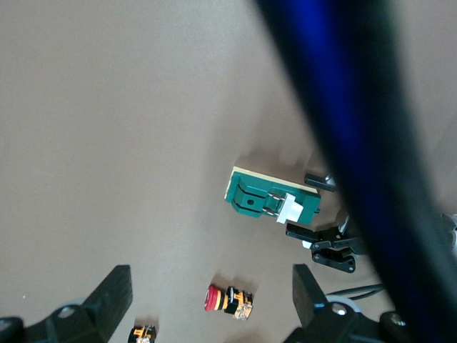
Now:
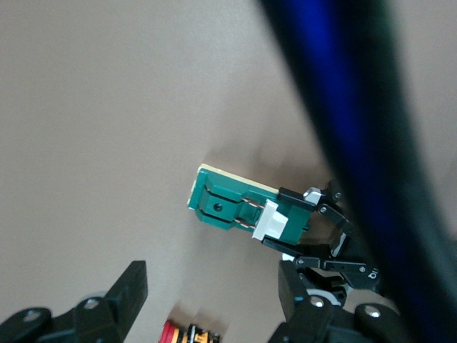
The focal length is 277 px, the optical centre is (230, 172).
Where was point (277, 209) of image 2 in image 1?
[295, 200]
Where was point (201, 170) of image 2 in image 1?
[235, 173]
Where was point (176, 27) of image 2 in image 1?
[208, 62]
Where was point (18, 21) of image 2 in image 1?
[82, 66]
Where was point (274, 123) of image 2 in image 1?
[290, 132]
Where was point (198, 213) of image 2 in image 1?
[234, 205]
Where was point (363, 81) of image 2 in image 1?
[360, 96]
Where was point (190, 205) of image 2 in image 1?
[227, 199]
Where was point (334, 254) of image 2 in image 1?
[341, 230]
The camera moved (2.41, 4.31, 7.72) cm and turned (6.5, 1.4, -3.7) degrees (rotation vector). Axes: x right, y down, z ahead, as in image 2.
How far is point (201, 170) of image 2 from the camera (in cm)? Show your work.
Same point in image 1: (235, 173)
Lens distortion: small
With the camera's turn undone = (235, 173) rotated by (-6.5, -1.4, 3.7) degrees = (227, 205)
Disparity in y = 205 - 170 = 35 px
Pixels from centre = 205 - 172 = 33 px
Depth = (focal length × move down - pixels from centre × move ahead) / disparity = (277 × 4.31 - 33 × 7.72) / 35 = (1193.87 - 254.76) / 35 = 939.11 / 35 = 26.8 cm
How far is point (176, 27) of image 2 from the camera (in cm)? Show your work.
Same point in image 1: (208, 62)
Lens distortion: small
With the camera's turn undone = (208, 62) rotated by (-6.5, -1.4, 3.7) degrees = (208, 95)
Disparity in y = 95 - 27 = 68 px
Pixels from centre = 95 - 172 = -77 px
Depth = (focal length × move down - pixels from centre × move ahead) / disparity = (277 × 4.31 - (-77) × 7.72) / 68 = (1193.87 - (-594.44)) / 68 = 1788.31 / 68 = 26.3 cm
